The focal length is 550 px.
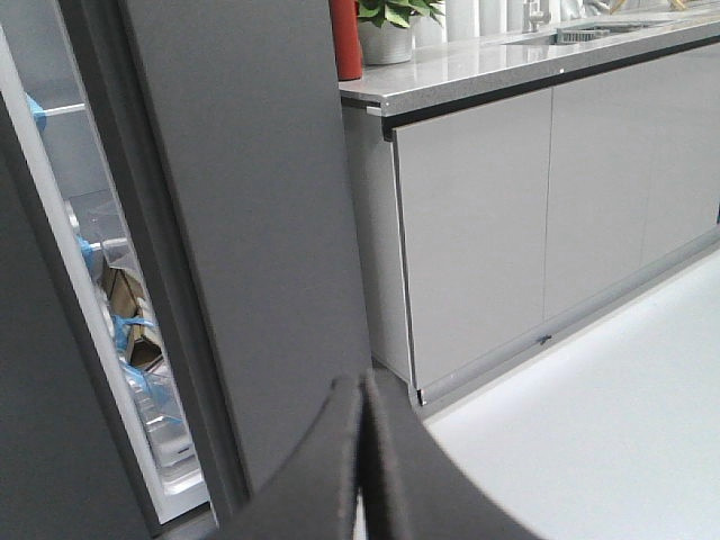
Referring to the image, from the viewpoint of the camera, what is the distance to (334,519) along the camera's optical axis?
2.60 inches

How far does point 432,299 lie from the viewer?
1.28m

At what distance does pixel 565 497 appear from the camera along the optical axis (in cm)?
111.4

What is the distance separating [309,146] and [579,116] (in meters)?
0.82

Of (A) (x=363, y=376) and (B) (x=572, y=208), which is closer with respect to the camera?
(A) (x=363, y=376)

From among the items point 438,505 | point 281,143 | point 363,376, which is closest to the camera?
point 438,505

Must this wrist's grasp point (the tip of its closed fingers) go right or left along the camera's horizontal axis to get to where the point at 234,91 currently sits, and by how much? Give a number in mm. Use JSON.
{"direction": "left", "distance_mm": 190}

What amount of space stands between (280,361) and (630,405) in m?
0.86

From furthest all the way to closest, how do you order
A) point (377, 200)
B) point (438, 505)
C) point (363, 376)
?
point (377, 200), point (363, 376), point (438, 505)

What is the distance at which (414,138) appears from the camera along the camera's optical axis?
43.85 inches

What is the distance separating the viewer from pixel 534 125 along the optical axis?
51.98 inches

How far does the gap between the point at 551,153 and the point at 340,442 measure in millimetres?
1415

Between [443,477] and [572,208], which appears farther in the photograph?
[572,208]

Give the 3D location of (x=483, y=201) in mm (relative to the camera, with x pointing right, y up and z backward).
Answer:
(278, 132, -1291)

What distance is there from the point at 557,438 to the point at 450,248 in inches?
19.29

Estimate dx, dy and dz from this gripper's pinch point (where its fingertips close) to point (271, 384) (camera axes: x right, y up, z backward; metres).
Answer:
(-0.169, -0.197, -0.885)

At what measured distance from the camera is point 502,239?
1.37m

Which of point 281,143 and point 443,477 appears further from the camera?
point 281,143

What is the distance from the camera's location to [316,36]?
2.836 ft

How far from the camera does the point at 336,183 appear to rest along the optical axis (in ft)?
3.20

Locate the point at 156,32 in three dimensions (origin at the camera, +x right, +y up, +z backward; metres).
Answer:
(-0.268, 0.292, -0.717)

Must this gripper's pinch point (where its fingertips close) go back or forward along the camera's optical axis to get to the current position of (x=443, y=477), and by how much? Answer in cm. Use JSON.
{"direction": "back", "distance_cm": 3.9}

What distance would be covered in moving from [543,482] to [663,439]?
297 millimetres

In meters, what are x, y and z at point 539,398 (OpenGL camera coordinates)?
(0.431, -0.346, -1.365)

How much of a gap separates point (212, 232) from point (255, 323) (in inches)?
7.42

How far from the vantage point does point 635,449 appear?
1.20 meters

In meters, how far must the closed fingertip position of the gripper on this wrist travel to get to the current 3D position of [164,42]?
0.73
